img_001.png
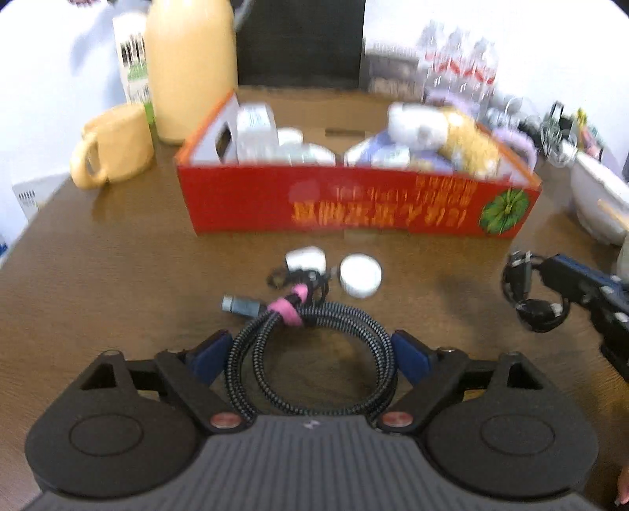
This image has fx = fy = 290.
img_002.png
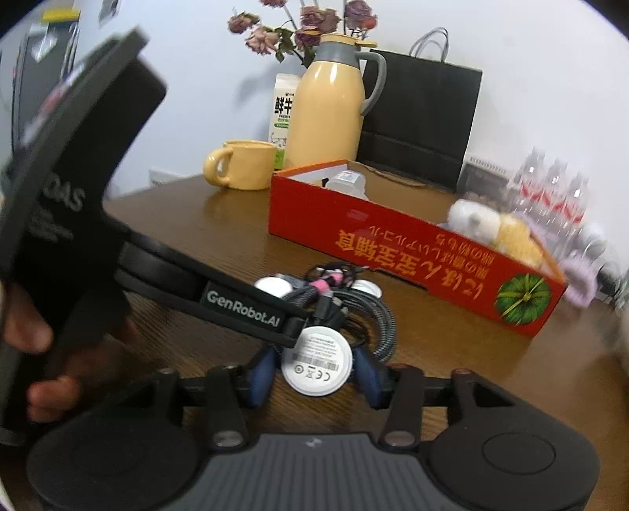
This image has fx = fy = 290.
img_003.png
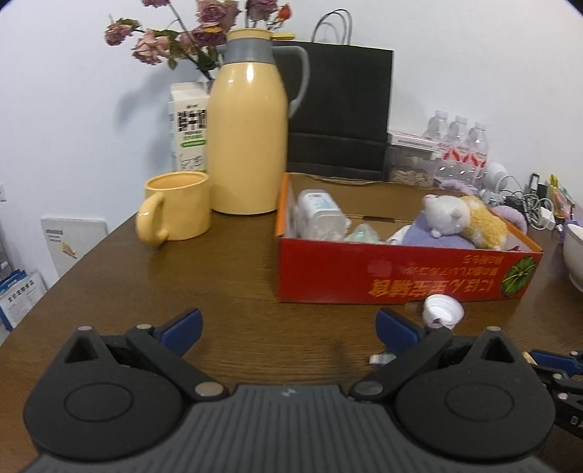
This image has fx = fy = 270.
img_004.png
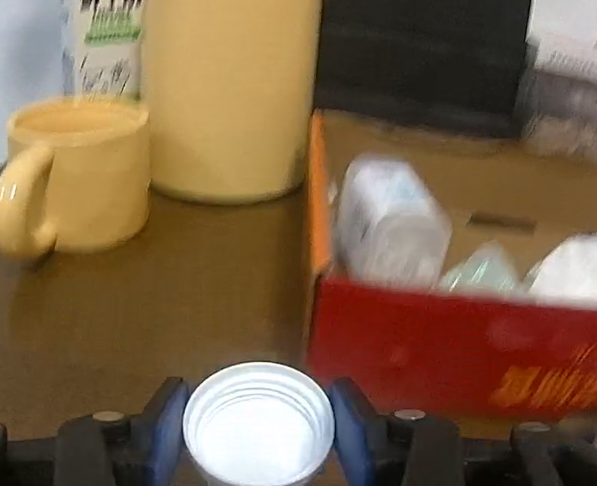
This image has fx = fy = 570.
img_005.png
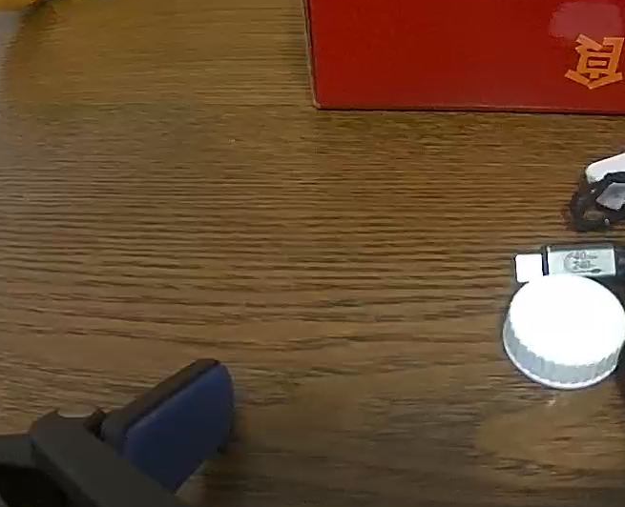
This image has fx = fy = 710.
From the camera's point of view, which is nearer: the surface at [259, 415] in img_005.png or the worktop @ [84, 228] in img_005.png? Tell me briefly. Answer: It looks like the surface at [259, 415] in img_005.png is nearer.
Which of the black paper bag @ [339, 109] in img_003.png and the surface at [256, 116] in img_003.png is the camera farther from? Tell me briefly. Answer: The black paper bag @ [339, 109] in img_003.png is further away.
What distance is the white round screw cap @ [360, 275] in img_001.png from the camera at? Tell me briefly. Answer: 0.209 m or so.
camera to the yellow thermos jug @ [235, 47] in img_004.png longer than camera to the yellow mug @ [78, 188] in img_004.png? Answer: Yes
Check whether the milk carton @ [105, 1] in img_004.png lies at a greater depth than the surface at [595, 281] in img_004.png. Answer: Yes
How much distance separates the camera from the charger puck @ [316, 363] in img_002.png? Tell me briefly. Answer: About 0.138 m.
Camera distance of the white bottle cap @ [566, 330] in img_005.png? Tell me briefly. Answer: About 0.160 m.
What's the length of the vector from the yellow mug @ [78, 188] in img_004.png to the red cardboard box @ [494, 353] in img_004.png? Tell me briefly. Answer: Estimated: 0.252 m.
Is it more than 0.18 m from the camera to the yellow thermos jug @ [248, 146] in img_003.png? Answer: Yes
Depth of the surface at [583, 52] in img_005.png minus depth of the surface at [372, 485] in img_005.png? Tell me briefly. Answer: Just about 0.067 m.
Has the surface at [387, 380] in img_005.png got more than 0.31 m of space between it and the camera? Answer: No
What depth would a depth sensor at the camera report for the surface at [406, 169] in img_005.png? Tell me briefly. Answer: I'd estimate 0.224 m.
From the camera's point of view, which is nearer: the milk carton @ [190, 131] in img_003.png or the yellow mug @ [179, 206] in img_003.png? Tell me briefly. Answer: The yellow mug sits closer.
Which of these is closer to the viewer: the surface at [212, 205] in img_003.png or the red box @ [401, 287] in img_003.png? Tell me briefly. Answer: Looks like the red box @ [401, 287] in img_003.png.
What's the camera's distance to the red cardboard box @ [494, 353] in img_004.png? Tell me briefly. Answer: Somewhere near 0.230 m.
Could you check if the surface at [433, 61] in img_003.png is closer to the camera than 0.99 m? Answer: Yes
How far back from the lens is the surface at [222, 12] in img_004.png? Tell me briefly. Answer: I'd say 0.373 m.
